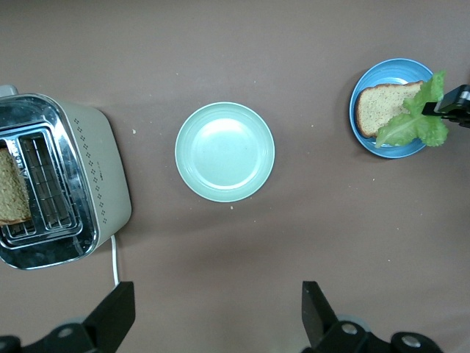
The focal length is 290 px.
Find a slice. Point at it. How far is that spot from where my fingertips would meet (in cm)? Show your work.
Where the fingertips would meet: pixel (219, 287), depth: about 16.4 cm
Slice: pixel (379, 103), depth: about 56.9 cm
Forward = object depth - fingertip depth = 56.9 - 16.4 = 40.5 cm
Right of the fingertips: about 29.6 cm
Down from the fingertips: about -21.6 cm
Straight-line distance = sqrt(forward^2 + right^2 + down^2) = sqrt(40.5^2 + 29.6^2 + (-21.6)^2) = 54.6 cm
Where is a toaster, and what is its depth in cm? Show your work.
Pixel: (61, 143)
Edge pixels: (65, 102), (65, 262)
Apparent span = 262 - 102 = 160 px
Physical span: about 23.5 cm
Depth = focal length * physical span / apparent span = 290 * 23.5 / 160 = 42.6 cm
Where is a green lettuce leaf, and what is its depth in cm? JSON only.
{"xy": [407, 126], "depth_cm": 53.0}
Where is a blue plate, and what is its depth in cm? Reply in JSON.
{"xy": [399, 70], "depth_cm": 57.6}
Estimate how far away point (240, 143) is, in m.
0.581
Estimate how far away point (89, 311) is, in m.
0.619
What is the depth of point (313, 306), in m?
0.125
